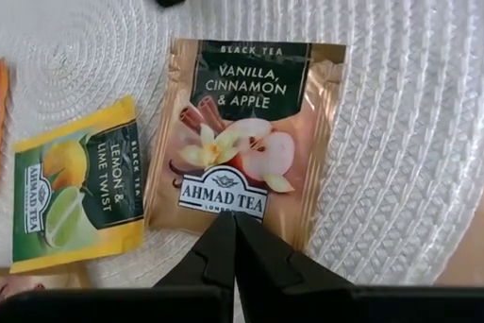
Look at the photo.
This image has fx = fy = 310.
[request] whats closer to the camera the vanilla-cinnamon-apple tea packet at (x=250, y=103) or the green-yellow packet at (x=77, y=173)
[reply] the vanilla-cinnamon-apple tea packet
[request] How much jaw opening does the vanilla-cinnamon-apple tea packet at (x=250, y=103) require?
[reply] 58 millimetres
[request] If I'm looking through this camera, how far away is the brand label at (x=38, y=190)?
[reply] 139 millimetres
